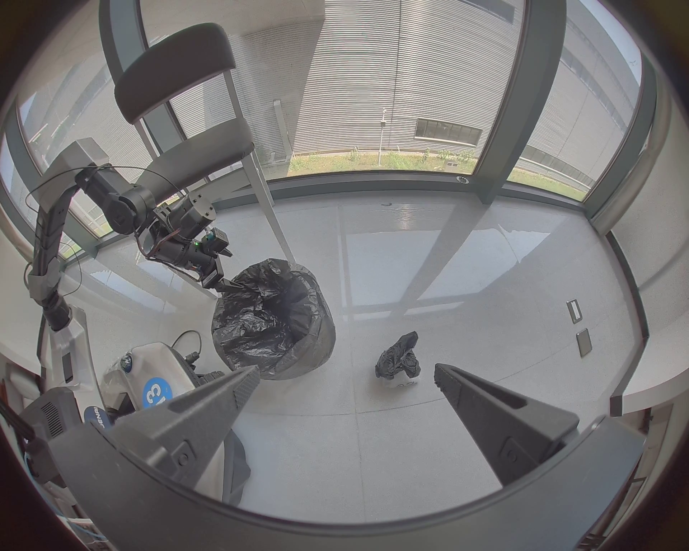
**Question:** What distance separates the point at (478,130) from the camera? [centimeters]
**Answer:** 62.9 cm

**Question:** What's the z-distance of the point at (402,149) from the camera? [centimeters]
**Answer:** 76.5 cm

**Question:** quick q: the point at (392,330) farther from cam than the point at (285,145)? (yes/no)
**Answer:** No

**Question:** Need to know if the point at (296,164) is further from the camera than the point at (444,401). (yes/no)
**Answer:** Yes

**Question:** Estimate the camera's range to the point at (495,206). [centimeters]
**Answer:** 81.8 cm

